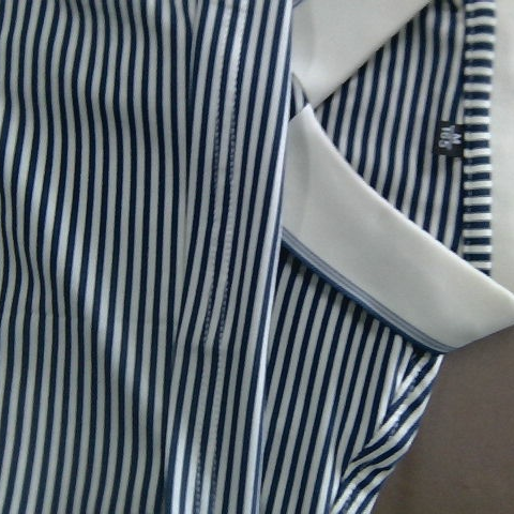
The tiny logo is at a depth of 20.7 cm.
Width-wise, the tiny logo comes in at 1.2 cm.
